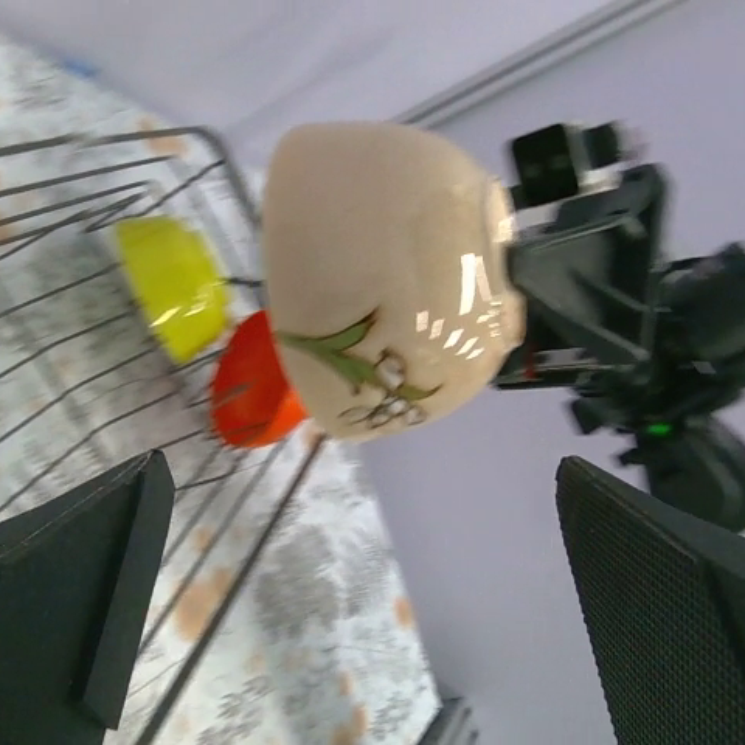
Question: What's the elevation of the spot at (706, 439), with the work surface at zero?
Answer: approximately 367 mm

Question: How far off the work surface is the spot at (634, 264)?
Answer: approximately 361 mm

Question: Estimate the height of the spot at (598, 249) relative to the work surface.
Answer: approximately 349 mm

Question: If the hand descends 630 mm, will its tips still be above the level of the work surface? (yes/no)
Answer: no

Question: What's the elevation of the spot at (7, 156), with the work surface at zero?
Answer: approximately 0 mm

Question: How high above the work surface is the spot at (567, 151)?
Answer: approximately 352 mm

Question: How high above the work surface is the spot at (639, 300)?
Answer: approximately 357 mm

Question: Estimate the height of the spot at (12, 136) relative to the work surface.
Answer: approximately 0 mm

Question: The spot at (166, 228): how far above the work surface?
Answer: approximately 95 mm

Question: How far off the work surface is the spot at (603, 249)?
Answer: approximately 351 mm

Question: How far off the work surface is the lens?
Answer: approximately 351 mm

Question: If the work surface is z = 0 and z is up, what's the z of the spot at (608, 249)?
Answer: approximately 353 mm

